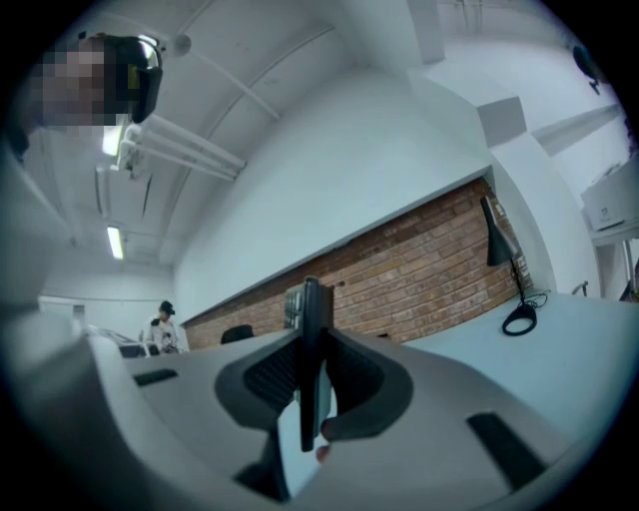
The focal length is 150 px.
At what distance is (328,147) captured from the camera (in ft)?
2.951

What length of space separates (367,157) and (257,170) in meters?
1.079

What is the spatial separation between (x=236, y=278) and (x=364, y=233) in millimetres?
1175

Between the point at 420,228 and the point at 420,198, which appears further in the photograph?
the point at 420,228

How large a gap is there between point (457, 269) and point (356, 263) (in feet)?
1.807

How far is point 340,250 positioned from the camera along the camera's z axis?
932mm

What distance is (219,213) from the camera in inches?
63.19

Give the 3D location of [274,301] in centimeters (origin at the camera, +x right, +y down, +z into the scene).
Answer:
(-39.2, 38.9, 118.0)

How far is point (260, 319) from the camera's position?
1.253 m

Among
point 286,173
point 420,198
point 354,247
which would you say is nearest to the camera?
point 420,198

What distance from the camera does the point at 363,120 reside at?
78.5 centimetres

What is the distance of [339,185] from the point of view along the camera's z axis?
83.1 centimetres

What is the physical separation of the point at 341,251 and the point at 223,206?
5.151 feet

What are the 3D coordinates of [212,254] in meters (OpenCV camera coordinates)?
(-1.330, -0.014, 1.590)

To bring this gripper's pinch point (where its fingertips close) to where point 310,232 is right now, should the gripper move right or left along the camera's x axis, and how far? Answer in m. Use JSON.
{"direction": "left", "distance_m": 0.062}

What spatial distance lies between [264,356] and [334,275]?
88.7 centimetres

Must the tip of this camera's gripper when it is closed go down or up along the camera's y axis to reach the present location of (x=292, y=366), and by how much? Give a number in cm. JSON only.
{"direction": "down", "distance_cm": 1.9}

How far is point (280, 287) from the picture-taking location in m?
1.156

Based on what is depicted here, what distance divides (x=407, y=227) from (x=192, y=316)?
3.153m

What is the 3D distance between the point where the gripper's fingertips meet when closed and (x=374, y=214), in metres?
0.722

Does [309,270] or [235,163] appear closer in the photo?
[309,270]

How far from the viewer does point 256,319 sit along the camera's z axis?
1280mm

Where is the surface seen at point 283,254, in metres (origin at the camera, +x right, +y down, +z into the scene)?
(-0.260, -0.008, 0.996)

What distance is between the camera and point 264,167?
1236 millimetres

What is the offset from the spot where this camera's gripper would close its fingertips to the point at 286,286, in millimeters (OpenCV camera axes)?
(-266, 194, 1019)

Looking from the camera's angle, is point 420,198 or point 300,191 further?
point 300,191

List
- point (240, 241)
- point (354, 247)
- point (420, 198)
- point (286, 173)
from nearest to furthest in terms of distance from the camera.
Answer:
point (420, 198) < point (354, 247) < point (286, 173) < point (240, 241)
